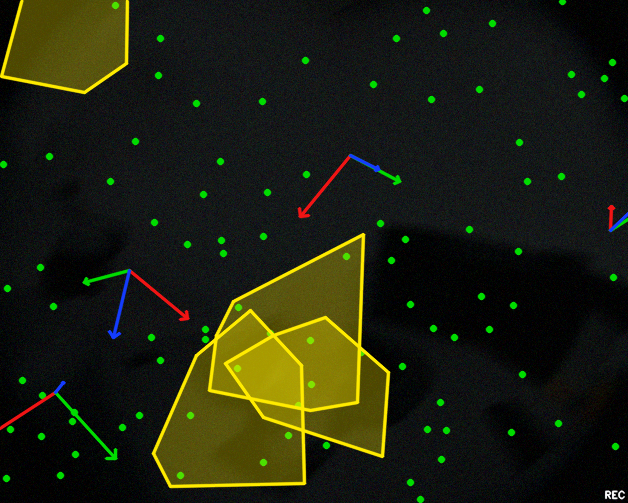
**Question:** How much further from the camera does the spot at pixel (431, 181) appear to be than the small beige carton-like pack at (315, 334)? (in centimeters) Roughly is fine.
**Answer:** 36 centimeters

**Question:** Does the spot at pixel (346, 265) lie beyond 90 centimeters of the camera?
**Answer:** No

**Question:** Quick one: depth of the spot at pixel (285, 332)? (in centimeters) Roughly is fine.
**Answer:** 8 centimeters

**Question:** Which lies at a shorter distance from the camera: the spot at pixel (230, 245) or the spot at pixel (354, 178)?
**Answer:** The spot at pixel (230, 245)

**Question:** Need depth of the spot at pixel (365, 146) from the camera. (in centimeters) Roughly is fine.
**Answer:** 55 centimeters

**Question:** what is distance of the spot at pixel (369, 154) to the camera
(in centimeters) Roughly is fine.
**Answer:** 56 centimeters

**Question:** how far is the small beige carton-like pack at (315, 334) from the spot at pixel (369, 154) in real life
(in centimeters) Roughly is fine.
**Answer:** 70 centimeters

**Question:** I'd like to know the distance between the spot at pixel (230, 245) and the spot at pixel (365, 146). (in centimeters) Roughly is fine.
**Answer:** 65 centimeters

